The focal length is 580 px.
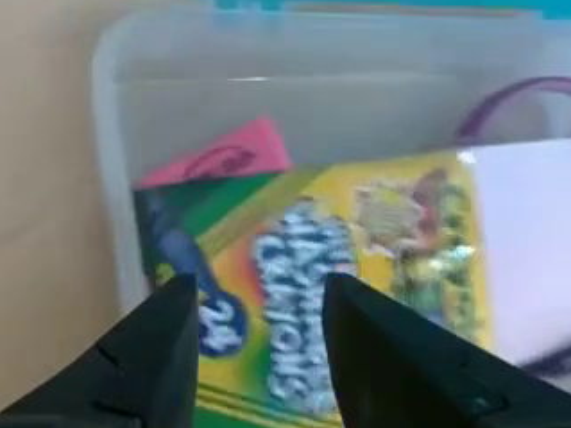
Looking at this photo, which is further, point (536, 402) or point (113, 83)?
point (113, 83)

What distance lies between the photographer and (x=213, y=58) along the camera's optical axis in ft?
0.607

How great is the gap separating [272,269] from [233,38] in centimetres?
7.8

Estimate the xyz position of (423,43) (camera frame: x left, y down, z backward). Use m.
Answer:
(-0.050, -0.063, -0.222)

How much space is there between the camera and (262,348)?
0.154 m

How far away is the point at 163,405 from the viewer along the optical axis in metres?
0.073

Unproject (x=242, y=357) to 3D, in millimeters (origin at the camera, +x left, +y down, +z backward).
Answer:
(12, 37, -151)

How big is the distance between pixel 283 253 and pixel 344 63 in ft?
0.272

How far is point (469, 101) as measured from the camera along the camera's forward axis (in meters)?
0.235

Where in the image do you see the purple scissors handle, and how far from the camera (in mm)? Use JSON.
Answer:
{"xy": [539, 104], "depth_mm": 251}

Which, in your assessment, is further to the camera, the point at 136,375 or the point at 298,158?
the point at 298,158

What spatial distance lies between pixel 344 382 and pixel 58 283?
9.9cm

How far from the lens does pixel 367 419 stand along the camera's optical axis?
85 millimetres

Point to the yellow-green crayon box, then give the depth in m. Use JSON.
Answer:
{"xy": [298, 298], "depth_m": 0.159}

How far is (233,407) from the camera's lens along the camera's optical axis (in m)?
0.150

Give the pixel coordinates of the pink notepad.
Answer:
[539, 226]

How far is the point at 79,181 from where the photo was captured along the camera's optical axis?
163 millimetres

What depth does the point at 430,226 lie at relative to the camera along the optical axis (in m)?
0.183

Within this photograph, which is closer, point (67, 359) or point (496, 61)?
point (67, 359)

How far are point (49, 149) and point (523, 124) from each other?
184 millimetres
